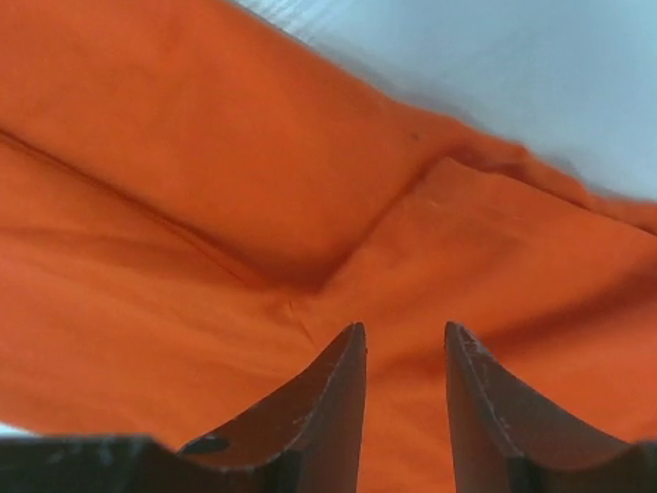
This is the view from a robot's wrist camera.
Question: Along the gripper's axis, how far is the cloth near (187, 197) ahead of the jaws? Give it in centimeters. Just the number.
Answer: 4.9

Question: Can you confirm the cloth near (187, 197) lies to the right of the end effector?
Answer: No.

